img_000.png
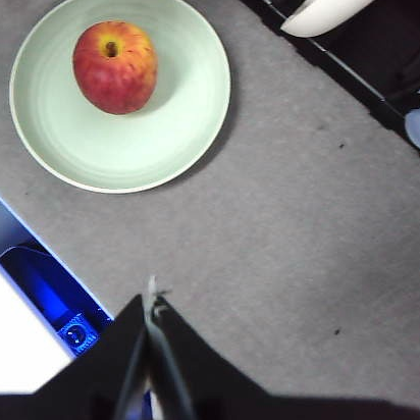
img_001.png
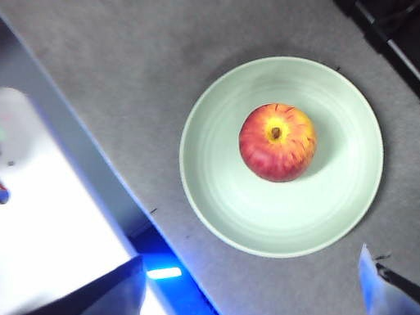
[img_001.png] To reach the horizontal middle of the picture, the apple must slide left.
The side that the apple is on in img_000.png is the left.
